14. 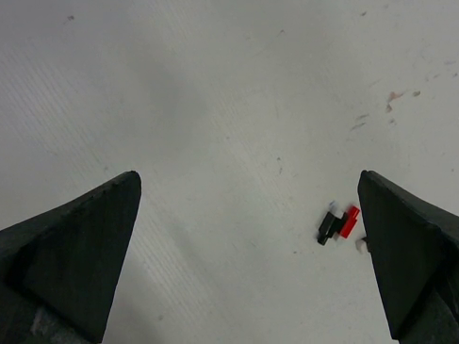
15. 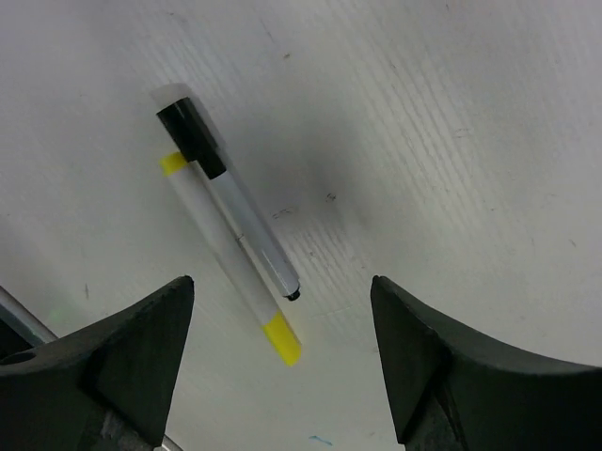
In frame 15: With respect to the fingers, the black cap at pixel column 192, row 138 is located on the left.
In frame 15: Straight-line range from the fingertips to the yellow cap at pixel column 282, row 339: five centimetres.
